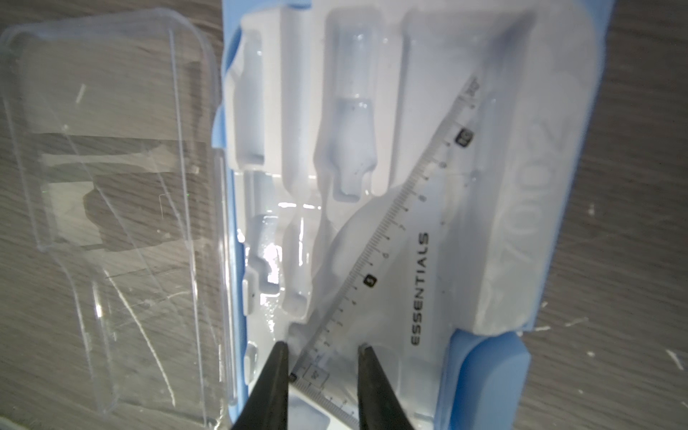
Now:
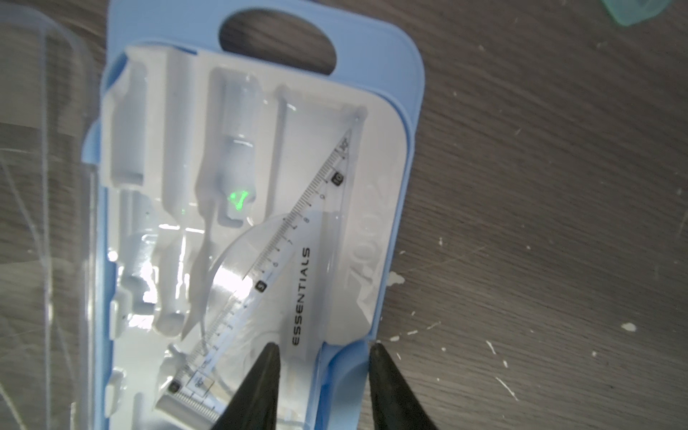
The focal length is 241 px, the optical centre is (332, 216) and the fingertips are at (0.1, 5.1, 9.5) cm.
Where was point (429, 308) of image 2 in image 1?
[569, 299]
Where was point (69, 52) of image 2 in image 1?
[199, 52]
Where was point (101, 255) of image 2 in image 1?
[232, 236]
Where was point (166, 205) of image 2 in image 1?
[285, 181]
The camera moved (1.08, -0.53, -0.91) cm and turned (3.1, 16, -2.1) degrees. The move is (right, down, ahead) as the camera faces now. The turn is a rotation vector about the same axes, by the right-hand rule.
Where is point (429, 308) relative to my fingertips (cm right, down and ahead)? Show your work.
In image 1: (569, 299)
Lens distortion: small
Without the rotation = (569, 299) rotated by (-3.1, -16, 2.1) degrees = (463, 303)
Parallax in x = 463 - 429 = 34 px
Pixels from centre = 463 - 332 = 131 px
Depth = (focal length · move right - pixels from centre · move ahead) / parallax = (241 · 1.08 - 131 · (-0.91)) / 34 = (260.28 - (-119.21)) / 34 = 379.49 / 34 = 11.2 cm
Right of the camera ≈ 4.5 cm
Down from the camera ≈ 4.0 cm
Offset = (right, down, depth) - fingertips = (4.5, 4.0, 11.2) - (0.1, 5.1, 9.5) = (4.4, -1.1, 1.7) cm
Between the fingers? no
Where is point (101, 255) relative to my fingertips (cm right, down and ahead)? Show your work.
In image 1: (232, 236)
Lens distortion: small, but non-square pixels can throw off triangulation
Depth by eye ≈ 8.8 cm
Right of the camera = (x - centre x) · depth / focal length = (101 - 332) · 8.8 / 241 = -8.4 cm
Down from the camera = (y - centre y) · depth / focal length = (255 - 216) · 8.8 / 241 = 1.4 cm
Offset = (right, down, depth) - fingertips = (-8.4, 1.4, 8.8) - (0.1, 5.1, 9.5) = (-8.5, -3.7, -0.7) cm
Between the fingers? no
